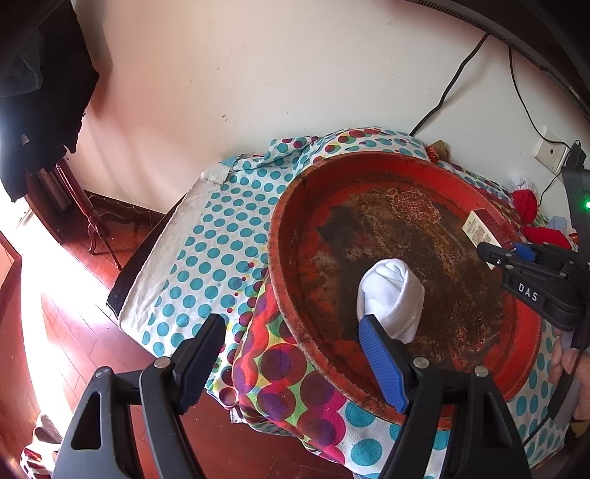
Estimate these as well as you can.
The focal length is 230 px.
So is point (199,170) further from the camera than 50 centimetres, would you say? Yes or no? Yes
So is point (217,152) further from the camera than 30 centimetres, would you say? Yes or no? Yes
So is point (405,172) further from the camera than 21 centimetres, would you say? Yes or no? Yes
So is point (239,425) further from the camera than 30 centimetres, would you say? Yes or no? Yes
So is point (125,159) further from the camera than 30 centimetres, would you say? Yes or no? Yes
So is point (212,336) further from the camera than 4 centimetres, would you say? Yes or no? Yes
